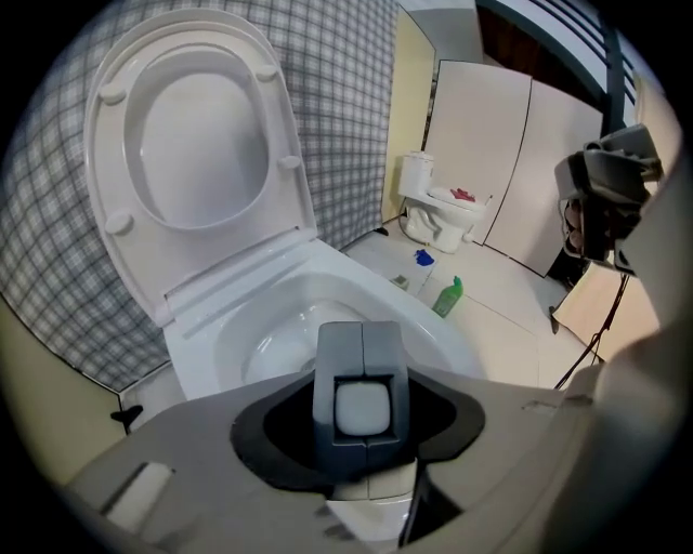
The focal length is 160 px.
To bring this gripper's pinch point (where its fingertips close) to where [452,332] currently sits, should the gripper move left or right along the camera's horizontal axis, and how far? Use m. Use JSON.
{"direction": "right", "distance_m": 0.144}

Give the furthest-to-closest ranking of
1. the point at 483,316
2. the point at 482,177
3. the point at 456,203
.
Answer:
the point at 482,177 > the point at 456,203 > the point at 483,316

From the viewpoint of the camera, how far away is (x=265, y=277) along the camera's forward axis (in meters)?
0.275

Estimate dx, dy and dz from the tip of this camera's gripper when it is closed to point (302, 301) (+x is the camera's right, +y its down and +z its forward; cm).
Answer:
(-10.6, -0.9, 21.8)

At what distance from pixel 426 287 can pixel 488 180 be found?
127.9 cm

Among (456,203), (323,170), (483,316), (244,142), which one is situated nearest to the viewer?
(244,142)

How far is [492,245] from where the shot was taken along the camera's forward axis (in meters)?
1.336

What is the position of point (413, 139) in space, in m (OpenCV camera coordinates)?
(0.528, -1.184, 1.060)

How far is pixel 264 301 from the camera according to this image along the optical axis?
0.274 m

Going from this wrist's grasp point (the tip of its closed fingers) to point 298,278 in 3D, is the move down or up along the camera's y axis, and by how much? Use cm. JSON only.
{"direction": "up", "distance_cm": 5.6}

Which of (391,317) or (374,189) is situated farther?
(374,189)

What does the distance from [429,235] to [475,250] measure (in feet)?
1.729

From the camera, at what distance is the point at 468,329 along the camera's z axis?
68.7 cm

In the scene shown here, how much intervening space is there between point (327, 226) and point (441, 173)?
1361 mm

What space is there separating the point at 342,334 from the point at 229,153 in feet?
1.182

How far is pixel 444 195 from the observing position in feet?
3.094

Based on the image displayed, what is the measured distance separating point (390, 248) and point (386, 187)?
0.471m

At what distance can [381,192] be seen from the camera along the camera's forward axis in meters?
1.077

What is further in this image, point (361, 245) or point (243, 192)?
point (361, 245)

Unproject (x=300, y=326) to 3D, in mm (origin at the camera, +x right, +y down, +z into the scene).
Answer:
(-108, 101, 342)

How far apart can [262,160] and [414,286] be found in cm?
87.2

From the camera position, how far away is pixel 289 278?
0.293 m

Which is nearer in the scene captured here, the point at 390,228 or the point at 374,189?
the point at 374,189

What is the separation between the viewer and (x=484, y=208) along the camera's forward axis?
2.962 ft

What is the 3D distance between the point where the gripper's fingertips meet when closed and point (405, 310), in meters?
0.159

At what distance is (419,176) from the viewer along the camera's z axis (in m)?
0.954

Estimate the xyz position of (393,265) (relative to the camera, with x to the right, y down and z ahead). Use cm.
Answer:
(27.8, -9.3, 101.6)
